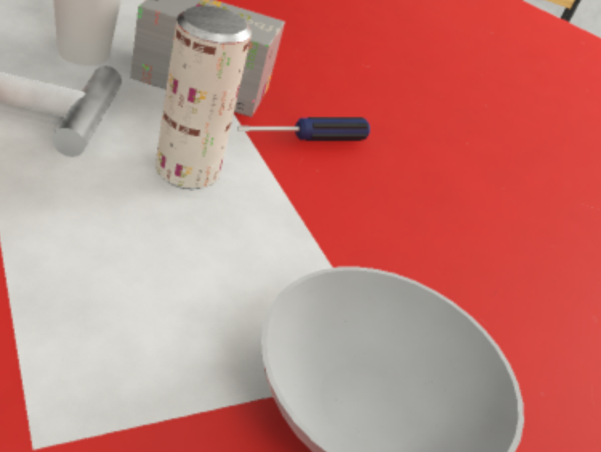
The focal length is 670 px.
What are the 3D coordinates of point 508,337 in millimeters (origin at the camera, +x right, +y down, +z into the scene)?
(145, 77, 489)

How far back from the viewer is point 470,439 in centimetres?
39.0

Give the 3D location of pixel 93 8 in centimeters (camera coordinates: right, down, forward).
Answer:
(-18.8, -19.8, 58.4)

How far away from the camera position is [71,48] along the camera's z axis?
2.007 ft

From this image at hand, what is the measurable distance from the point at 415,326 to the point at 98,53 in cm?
39.7

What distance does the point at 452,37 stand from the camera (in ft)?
3.00

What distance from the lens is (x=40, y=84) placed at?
0.54 meters

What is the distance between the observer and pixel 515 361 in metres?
0.47

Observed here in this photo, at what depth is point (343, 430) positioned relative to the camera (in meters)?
0.39

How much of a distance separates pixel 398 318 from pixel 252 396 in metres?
0.11

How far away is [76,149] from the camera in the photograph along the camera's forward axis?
510mm

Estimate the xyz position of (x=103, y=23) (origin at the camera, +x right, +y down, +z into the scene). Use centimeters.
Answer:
(-18.4, -18.9, 60.1)

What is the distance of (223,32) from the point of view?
1.449 ft

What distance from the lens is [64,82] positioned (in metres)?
0.59
